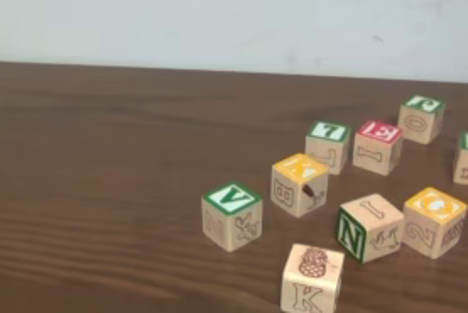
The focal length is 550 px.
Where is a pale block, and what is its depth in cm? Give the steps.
Location: (370, 220)
Endpoints: (339, 238), (403, 217)
Span in the image = √((403 - 339)² + (238 - 217)²) = 67 px
True span ≈ 4.3 cm
Depth = focal length · true span / span in the image = 550 · 4.3 / 67 = 35.3 cm
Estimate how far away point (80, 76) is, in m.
0.626
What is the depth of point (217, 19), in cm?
60.2
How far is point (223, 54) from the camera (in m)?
0.621
